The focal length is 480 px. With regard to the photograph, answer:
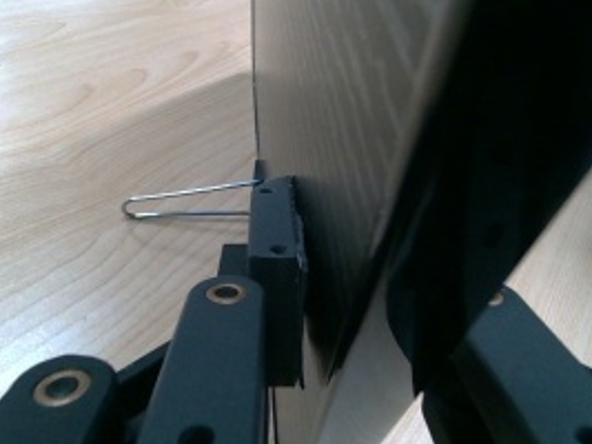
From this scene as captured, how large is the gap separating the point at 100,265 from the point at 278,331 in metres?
0.16

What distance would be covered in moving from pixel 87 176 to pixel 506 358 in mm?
235

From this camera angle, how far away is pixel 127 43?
331 mm

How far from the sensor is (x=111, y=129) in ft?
0.91

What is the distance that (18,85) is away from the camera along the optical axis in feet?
0.89

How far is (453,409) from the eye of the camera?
7.2cm

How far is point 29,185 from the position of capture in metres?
0.23

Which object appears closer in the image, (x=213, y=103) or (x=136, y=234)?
(x=136, y=234)

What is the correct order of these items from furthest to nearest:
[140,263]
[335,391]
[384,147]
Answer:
1. [140,263]
2. [335,391]
3. [384,147]

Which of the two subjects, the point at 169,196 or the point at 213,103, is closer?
the point at 169,196

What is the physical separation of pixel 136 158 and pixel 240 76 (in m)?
0.12

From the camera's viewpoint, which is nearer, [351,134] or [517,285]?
[351,134]

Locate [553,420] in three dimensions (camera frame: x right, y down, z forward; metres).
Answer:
(0.029, 0.022, 0.055)

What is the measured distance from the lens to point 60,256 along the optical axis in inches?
8.59

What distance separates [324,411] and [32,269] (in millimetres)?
176

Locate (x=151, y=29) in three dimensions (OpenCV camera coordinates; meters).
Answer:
(-0.107, -0.142, 0.349)

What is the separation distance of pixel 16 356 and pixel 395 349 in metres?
0.18

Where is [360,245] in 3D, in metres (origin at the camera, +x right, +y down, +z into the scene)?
(0.008, 0.003, 0.062)

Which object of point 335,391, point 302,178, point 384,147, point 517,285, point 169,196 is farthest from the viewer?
point 517,285

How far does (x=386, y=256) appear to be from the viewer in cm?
5.7

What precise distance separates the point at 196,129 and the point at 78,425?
0.869 feet

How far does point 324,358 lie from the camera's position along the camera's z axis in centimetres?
8.0

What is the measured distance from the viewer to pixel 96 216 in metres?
0.24
